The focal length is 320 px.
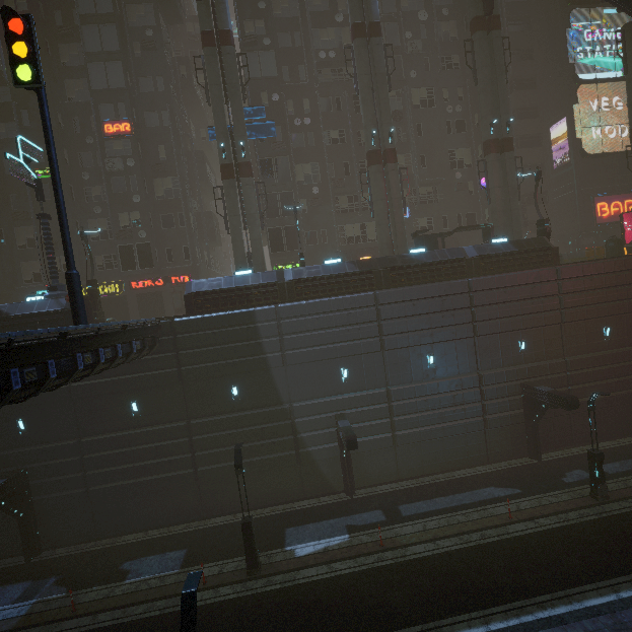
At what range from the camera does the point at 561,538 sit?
1429 cm

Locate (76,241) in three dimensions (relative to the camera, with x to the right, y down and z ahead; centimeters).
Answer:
(-1998, -619, 2733)

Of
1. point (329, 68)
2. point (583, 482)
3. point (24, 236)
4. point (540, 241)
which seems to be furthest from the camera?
point (329, 68)

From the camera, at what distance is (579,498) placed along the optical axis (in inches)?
650

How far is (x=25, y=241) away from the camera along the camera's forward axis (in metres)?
28.4

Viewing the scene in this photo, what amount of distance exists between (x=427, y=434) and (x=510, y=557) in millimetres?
7215

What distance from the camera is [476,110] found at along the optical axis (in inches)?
1195

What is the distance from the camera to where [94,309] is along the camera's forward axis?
2247cm

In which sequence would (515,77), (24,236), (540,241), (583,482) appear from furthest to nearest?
(515,77) > (24,236) > (540,241) > (583,482)

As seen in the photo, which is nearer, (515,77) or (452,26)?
(452,26)

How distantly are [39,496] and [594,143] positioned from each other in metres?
52.1

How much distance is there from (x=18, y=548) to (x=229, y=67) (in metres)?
32.4

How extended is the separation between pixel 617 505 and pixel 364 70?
3023 cm

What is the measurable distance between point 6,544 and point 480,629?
24188mm

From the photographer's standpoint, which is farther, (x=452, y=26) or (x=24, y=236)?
(x=452, y=26)

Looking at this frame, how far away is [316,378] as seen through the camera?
19.7 m

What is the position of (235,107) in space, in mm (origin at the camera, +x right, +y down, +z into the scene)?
(-5589, -14606, 22730)

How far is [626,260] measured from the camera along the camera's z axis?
21028 mm

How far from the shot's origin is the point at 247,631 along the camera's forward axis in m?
12.2

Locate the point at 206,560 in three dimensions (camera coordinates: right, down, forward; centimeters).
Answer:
(-537, 1200, 1601)

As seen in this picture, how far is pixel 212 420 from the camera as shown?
19.0 meters

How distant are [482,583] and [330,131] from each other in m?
33.2

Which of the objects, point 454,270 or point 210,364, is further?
point 454,270
